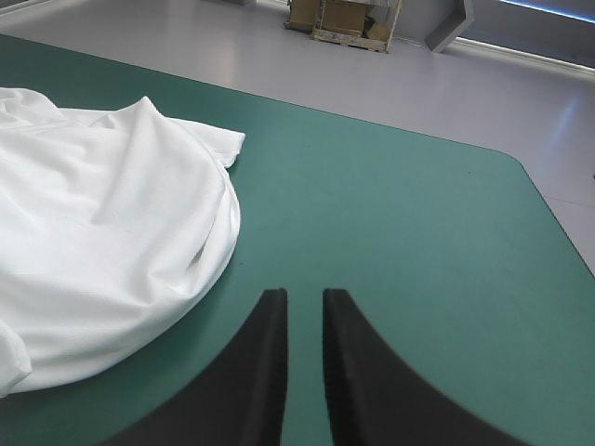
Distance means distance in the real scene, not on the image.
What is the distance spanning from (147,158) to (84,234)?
9.0 centimetres

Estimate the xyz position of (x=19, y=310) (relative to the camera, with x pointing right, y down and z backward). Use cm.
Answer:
(-16.8, 6.6, -28.2)

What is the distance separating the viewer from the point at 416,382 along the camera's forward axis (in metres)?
0.077

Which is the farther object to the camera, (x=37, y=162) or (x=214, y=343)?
(x=37, y=162)

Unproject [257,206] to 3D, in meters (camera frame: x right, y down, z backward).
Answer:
(-0.038, 0.005, -0.448)

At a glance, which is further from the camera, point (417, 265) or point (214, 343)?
point (417, 265)

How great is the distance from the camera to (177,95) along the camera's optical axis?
0.643 meters

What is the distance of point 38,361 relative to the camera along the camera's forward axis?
0.258 meters

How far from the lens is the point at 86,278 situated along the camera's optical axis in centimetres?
31.6

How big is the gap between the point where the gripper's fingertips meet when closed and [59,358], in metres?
0.201

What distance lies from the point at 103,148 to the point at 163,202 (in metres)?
0.090

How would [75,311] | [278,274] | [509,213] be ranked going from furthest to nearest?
1. [509,213]
2. [278,274]
3. [75,311]

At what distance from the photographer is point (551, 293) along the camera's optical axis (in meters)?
0.424

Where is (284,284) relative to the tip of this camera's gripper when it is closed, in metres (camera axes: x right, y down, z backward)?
(-0.010, 0.033, -0.239)

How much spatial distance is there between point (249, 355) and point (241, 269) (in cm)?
28.4

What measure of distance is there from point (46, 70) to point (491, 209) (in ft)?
1.966

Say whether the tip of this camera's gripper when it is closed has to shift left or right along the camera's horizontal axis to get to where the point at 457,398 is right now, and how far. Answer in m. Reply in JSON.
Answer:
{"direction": "right", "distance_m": 0.105}

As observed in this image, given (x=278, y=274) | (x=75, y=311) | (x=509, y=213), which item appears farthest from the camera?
(x=509, y=213)

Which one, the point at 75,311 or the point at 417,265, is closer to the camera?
the point at 75,311

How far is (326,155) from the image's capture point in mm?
575

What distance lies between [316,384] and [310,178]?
26.5cm

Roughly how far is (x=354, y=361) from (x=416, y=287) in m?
0.325

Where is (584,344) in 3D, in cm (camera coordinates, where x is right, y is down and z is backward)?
(23.2, 11.5, -37.4)

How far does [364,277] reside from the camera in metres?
0.390

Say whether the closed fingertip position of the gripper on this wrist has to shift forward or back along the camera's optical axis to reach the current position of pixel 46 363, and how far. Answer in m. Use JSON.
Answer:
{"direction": "forward", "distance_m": 0.136}

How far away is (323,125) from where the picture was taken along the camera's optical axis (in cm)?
65.5

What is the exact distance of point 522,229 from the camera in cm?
51.7
